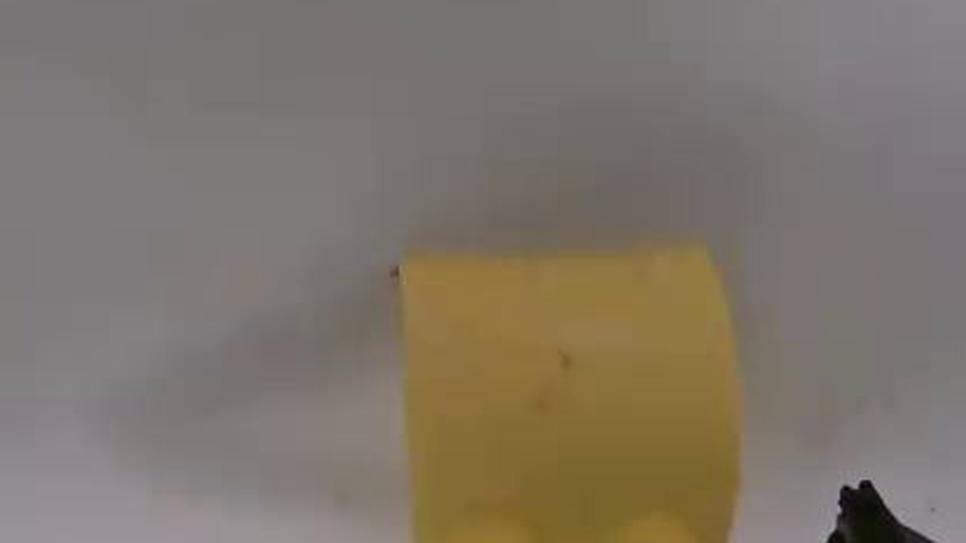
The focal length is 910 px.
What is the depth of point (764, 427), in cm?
10.6
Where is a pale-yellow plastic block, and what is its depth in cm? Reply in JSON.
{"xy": [570, 378], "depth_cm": 8.1}
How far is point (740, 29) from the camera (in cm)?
8.2
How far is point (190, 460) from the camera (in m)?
0.112
